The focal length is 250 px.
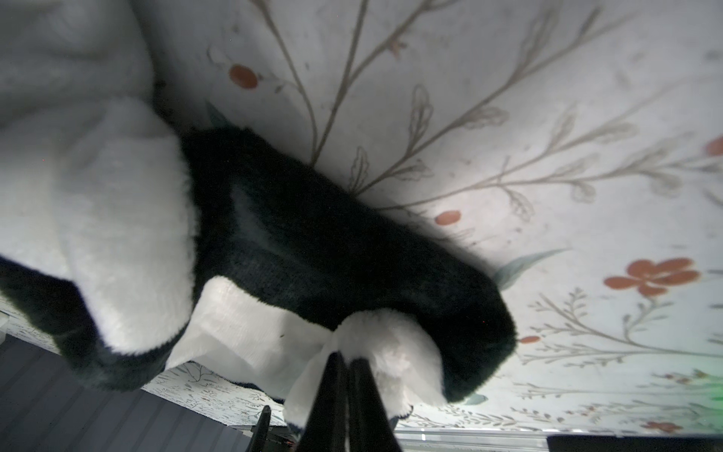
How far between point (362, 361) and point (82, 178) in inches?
3.40

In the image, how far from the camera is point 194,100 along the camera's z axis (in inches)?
2.98

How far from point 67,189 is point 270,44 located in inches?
2.14

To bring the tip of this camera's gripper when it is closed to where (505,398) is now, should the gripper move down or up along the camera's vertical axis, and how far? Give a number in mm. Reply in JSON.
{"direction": "down", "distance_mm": 55}

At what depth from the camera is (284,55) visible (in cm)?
6.3

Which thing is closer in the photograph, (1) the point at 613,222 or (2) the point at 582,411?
(1) the point at 613,222

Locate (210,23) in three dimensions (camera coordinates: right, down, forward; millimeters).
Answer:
(-34, -45, 62)

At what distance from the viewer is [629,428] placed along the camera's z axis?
15.0 cm

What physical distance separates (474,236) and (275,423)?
0.526 meters

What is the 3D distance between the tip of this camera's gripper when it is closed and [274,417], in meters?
0.430

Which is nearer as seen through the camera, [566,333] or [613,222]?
[613,222]

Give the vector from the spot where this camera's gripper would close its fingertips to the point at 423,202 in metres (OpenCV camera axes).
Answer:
(0.022, -0.057, -0.014)

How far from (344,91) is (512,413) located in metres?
0.223

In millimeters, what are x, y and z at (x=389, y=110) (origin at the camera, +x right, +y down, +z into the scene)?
(10, -27, 66)

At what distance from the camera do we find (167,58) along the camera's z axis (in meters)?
0.069

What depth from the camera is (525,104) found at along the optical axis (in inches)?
2.30

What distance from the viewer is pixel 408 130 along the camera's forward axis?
6.8 centimetres

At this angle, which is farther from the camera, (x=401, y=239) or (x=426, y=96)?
(x=401, y=239)

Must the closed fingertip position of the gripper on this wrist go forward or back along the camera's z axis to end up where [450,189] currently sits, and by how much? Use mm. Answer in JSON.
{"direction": "back", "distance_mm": 19}

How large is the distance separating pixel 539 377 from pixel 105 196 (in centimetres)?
19.4

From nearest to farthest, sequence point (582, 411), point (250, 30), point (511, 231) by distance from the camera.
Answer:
point (250, 30)
point (511, 231)
point (582, 411)

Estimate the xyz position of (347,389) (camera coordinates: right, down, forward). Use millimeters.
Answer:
(-2, 50, 82)

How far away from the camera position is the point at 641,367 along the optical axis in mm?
111

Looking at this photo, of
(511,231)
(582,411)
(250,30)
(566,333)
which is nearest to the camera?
(250,30)

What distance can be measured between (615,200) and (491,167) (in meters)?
0.033

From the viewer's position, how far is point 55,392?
0.550 metres

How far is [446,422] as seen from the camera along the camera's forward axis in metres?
0.223
